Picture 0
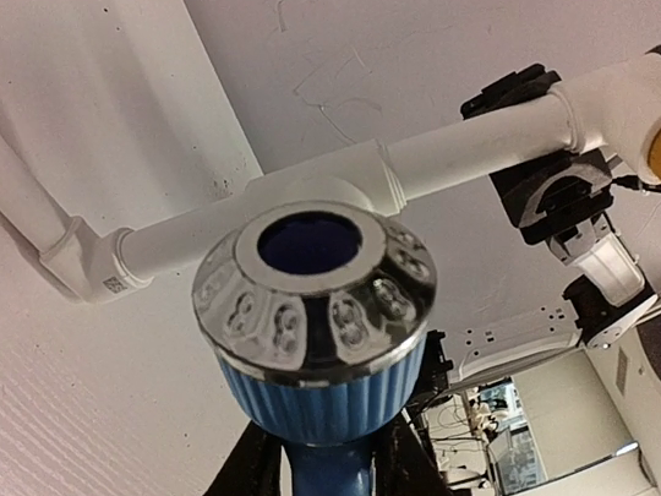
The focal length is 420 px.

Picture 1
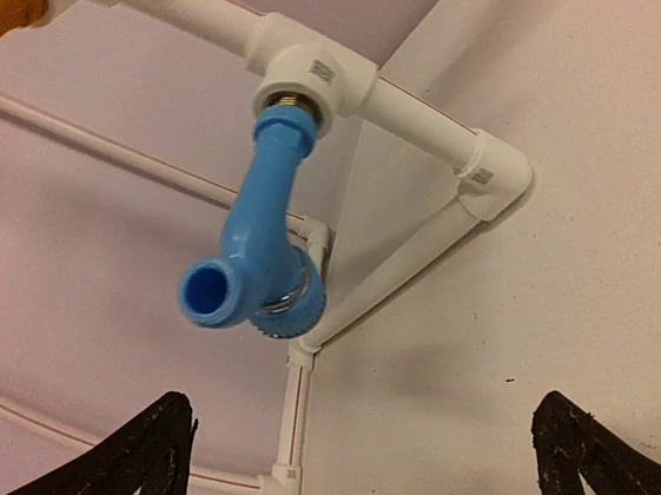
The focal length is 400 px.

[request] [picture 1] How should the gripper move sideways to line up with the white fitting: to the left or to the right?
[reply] Right.
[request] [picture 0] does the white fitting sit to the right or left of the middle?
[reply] Right.
